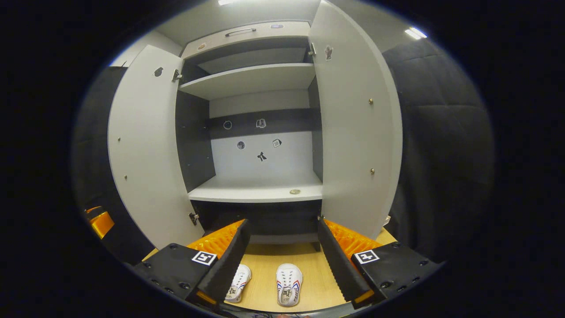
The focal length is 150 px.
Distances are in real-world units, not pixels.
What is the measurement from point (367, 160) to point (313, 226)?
448 millimetres

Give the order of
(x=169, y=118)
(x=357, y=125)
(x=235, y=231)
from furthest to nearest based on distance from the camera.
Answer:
(x=169, y=118)
(x=357, y=125)
(x=235, y=231)

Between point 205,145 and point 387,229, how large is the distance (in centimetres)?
130.0

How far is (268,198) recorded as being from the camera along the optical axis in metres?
0.388

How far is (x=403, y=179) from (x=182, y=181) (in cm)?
116.5

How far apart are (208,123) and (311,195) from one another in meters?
0.584

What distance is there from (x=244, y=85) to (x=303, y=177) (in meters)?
0.483

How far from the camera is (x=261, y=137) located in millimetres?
630

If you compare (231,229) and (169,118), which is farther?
(169,118)

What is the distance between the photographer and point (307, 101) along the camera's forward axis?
0.591 meters

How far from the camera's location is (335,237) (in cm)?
10.1

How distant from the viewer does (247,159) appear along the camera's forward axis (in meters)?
0.653

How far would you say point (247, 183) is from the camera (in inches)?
20.69

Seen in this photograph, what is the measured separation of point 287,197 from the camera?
389 mm

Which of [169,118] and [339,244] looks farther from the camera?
[169,118]

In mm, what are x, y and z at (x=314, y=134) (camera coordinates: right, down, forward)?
(127, -127, 551)

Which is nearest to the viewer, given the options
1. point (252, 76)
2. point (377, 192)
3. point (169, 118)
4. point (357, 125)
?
point (377, 192)

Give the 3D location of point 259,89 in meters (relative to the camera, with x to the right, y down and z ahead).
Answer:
(-0.105, -0.362, 0.541)

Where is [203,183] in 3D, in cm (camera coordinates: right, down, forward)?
(-34.7, 10.3, 54.1)

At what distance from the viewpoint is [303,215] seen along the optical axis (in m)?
0.599

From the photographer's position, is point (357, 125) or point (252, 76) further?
point (252, 76)

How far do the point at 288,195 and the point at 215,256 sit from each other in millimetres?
341

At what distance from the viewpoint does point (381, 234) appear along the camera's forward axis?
0.461 meters
